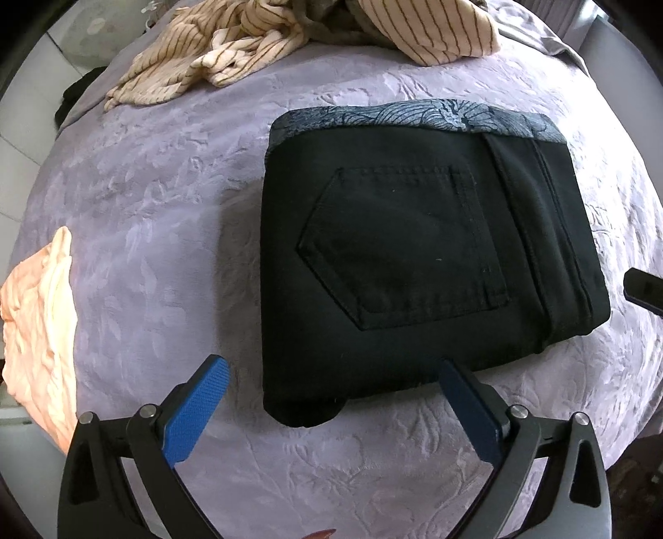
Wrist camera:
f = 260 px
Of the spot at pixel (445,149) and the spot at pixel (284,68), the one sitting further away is the spot at pixel (284,68).
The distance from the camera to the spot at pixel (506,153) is 14.2 cm.
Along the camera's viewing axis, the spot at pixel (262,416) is 16.6 cm out.
